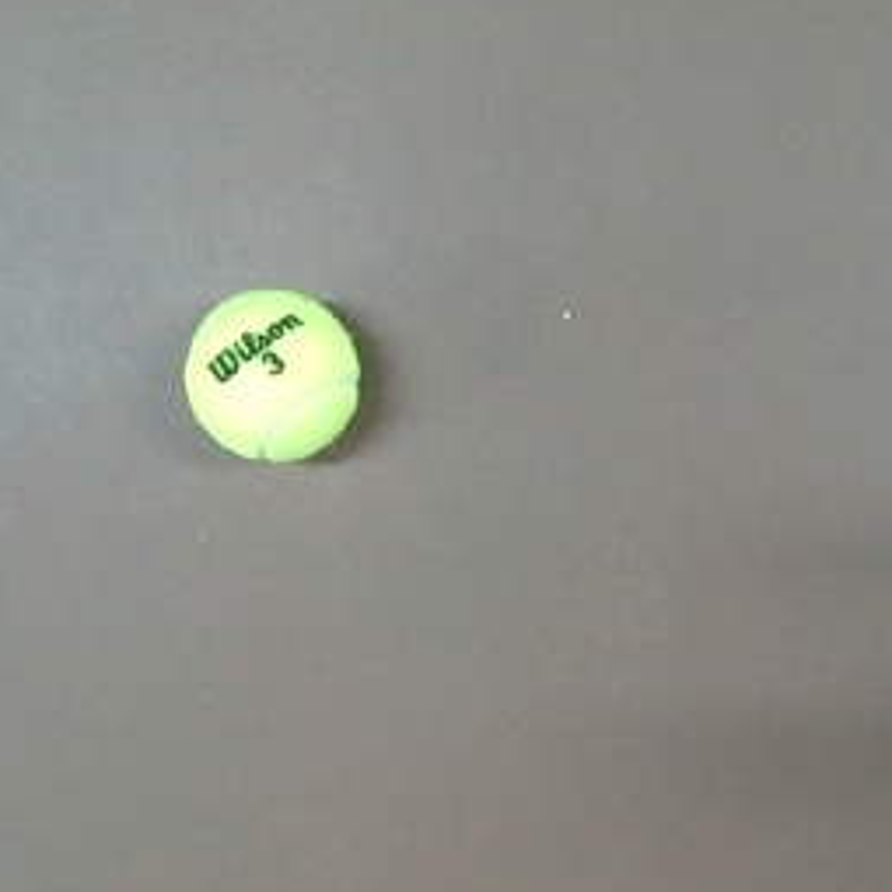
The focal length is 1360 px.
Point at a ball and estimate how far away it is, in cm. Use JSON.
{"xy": [274, 355], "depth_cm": 51.5}
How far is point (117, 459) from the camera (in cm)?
58.1
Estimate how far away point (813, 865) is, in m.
0.612
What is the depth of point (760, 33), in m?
0.556
